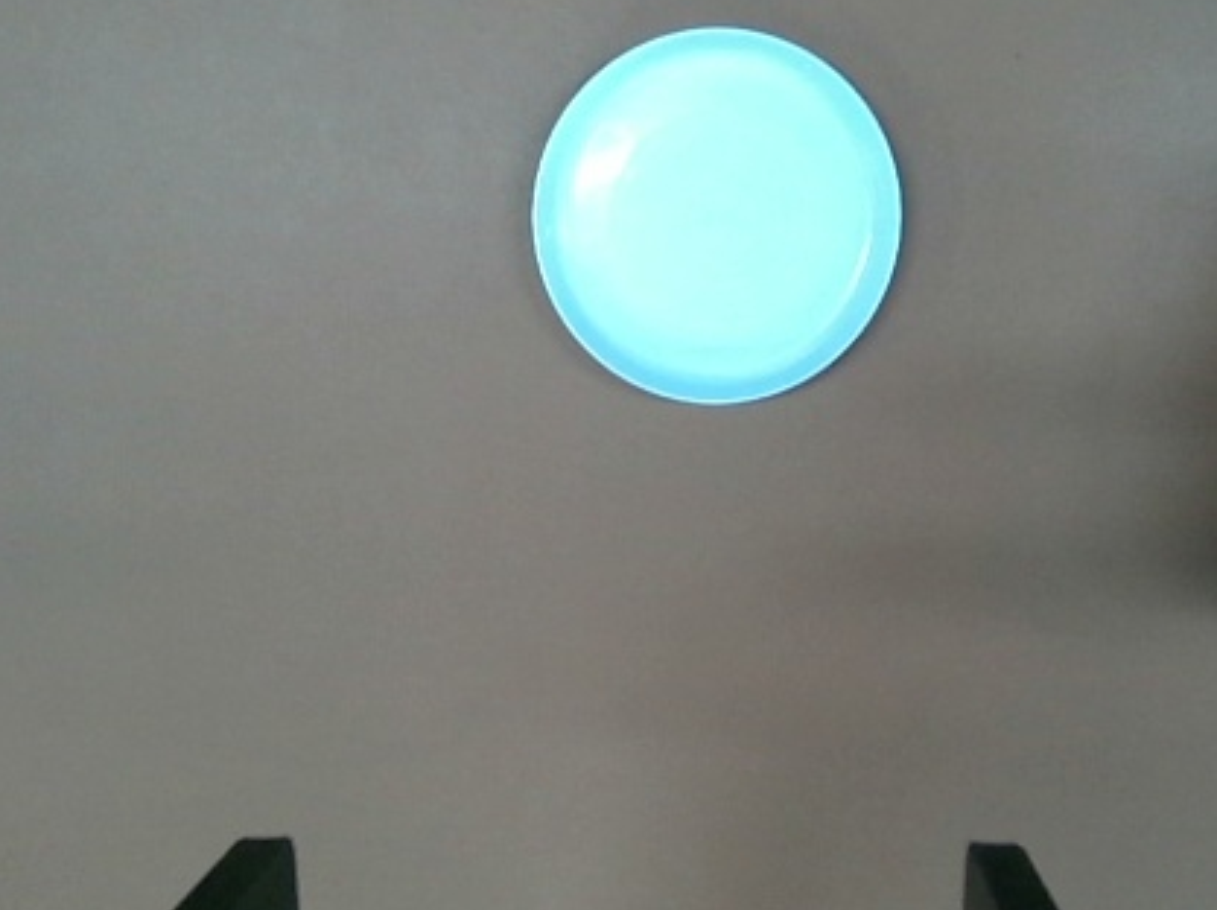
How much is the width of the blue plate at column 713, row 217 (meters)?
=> 0.185
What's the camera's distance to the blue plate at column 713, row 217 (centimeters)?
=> 57.9
